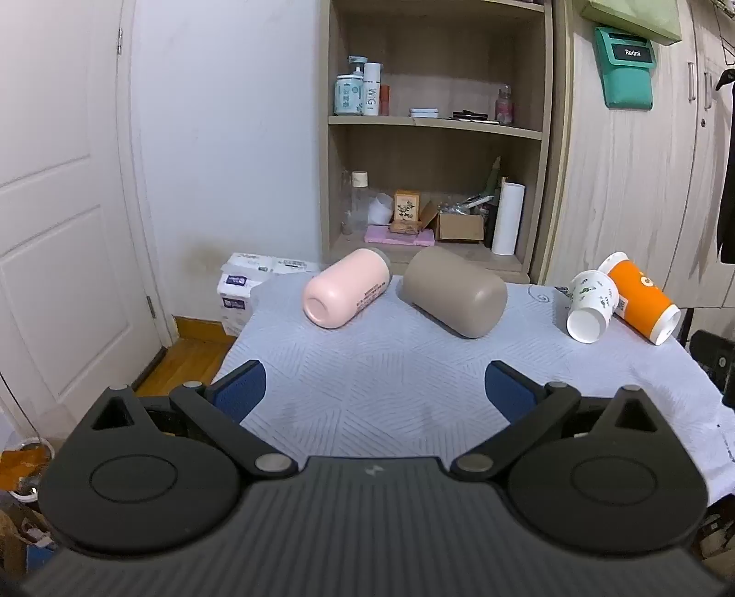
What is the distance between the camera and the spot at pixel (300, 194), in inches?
42.9 inches.

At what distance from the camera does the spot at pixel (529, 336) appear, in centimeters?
36.6 centimeters.

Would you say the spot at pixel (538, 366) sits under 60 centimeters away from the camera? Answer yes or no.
Yes.

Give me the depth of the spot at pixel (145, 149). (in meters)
1.044 meters.

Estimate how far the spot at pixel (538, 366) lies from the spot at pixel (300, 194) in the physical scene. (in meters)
0.952 meters.

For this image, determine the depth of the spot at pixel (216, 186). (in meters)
1.103 meters.

